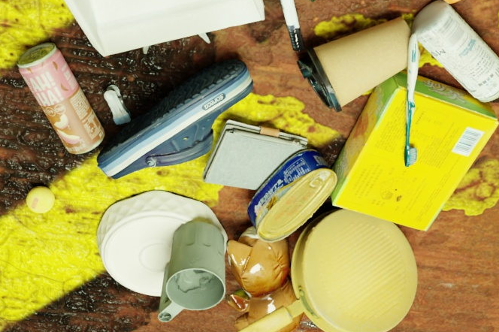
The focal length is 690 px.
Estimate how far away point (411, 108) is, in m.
0.869
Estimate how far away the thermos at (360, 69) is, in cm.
88.3
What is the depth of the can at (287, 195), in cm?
99.5
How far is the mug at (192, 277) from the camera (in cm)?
101.1
